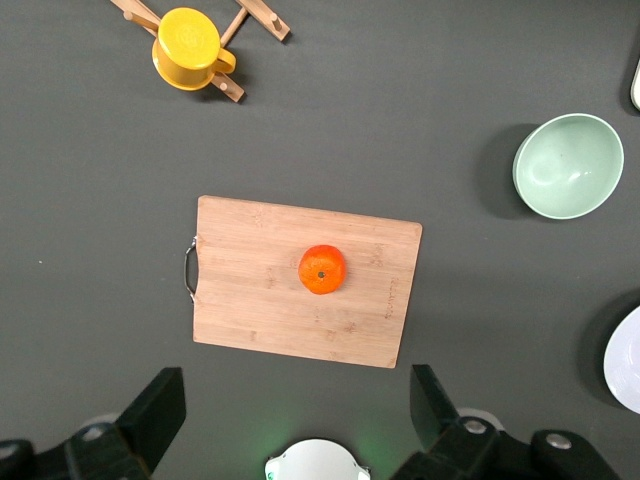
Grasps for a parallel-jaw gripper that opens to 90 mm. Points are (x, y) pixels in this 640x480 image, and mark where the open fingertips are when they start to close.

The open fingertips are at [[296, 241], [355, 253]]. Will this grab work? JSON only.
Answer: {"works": false, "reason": "slips"}

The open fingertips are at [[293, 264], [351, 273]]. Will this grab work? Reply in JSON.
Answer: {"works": true}

